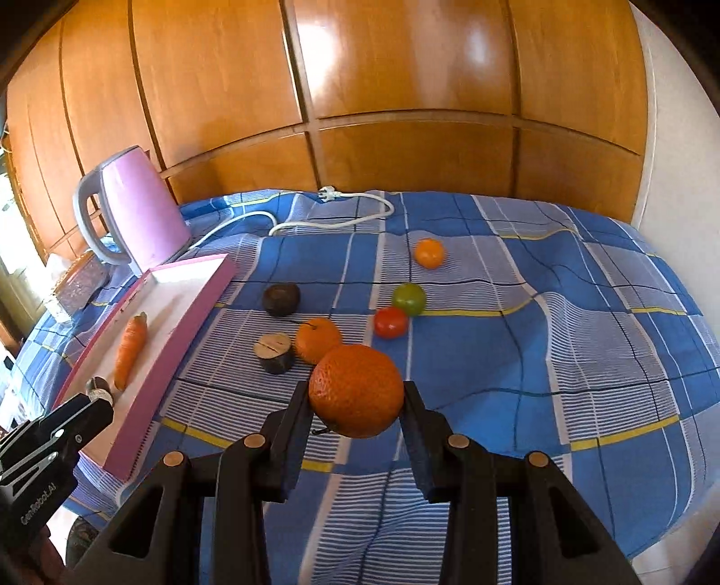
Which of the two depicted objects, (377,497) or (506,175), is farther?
(506,175)

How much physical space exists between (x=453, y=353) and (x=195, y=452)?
22.5cm

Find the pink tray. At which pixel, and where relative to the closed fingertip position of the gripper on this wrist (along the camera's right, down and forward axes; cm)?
(189,315), offset (-17.4, -3.5, 12.7)

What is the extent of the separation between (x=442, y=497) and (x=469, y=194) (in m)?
0.536

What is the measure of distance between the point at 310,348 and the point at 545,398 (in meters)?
0.190

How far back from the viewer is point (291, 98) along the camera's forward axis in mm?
380

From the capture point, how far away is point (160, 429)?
0.612ft

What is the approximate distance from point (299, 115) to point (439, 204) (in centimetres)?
30.2

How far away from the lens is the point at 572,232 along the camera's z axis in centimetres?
30.3

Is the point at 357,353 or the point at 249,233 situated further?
the point at 249,233

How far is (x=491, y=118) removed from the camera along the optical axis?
1.170ft

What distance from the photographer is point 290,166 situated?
47.9 centimetres

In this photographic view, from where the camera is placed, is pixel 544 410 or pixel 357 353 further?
pixel 544 410

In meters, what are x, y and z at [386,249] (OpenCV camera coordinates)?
(0.041, -0.080, 0.339)

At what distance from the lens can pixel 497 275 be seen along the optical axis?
0.285 metres

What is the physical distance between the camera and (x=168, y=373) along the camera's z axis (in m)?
0.222

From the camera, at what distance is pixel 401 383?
0.102m

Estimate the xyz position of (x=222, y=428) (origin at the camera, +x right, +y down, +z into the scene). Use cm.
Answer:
(-10.4, 9.1, 18.8)
